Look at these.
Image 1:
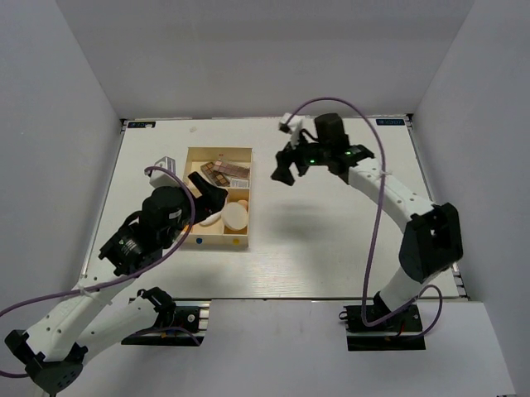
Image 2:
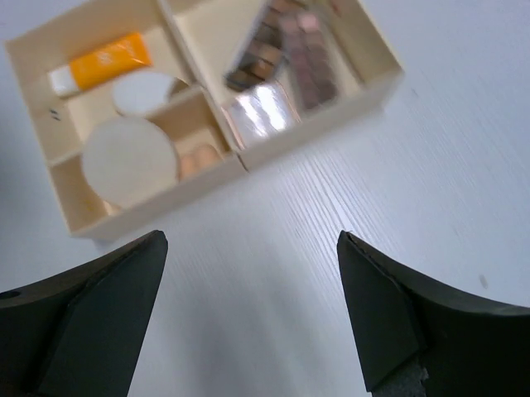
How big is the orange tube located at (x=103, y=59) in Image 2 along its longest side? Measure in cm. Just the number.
12

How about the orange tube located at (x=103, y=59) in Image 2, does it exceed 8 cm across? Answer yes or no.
No.

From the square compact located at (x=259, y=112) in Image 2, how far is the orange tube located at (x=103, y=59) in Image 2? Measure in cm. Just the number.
20

